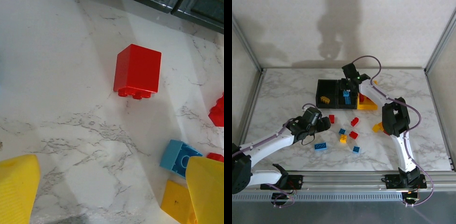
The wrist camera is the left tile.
required jaw opening for the legos seen at 137,70: 4 cm.
depth reading for the legos seen at 137,70: 17 cm.
